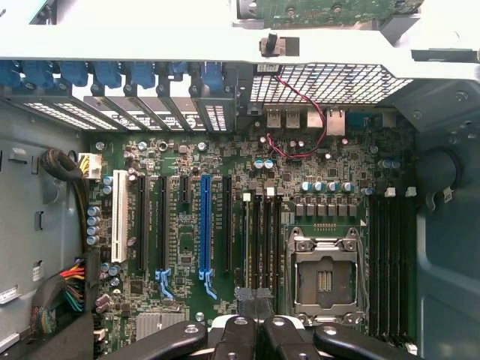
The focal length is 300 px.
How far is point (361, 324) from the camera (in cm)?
28.6
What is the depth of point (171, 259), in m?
0.288
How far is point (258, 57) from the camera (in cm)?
14.3
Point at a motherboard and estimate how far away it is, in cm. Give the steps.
Location: (204, 217)
Opposite edges: (89, 236), (414, 225)
Span in the image = √((414 − 89)² + (236 − 225)²) = 325 px
Actual span ≈ 31.8 cm
Distance = focal length × actual span / span in the image = 300 × 31.8 / 325 = 29.4 cm
